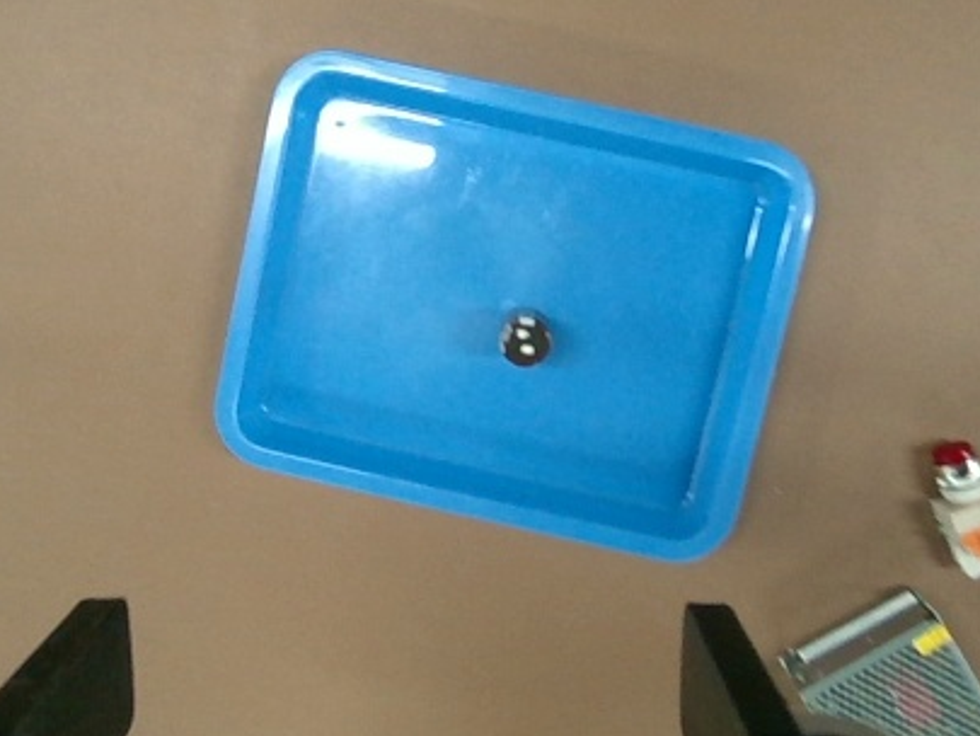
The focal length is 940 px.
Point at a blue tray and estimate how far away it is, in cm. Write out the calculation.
Location: (434, 207)
Endpoints: (246, 249), (776, 363)
Size in the image = sqrt((776 - 246)^2 + (363 - 249)^2) = 542 px
Actual size: about 33.5 cm
Depth = focal length * actual size / size in the image = 940 * 33.5 / 542 = 58.1 cm
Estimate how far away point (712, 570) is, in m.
0.617
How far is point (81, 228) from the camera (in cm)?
61.4
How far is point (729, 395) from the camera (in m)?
0.586
